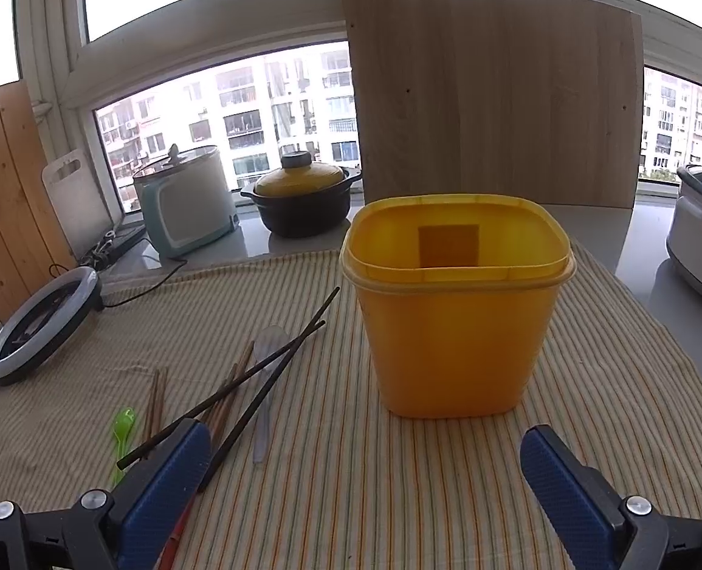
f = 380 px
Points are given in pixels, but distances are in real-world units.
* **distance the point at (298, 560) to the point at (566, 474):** 19.8 centimeters
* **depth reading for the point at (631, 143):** 53.7 centimeters
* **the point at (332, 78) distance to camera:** 63.9 centimeters
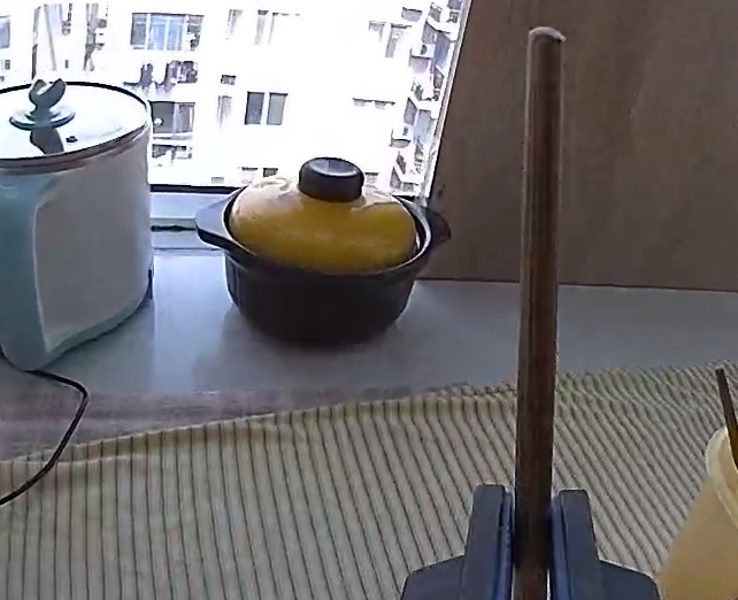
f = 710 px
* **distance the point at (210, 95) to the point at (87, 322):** 25.8 centimeters
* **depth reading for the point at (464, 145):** 59.5 centimeters
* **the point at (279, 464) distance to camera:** 43.0 centimeters
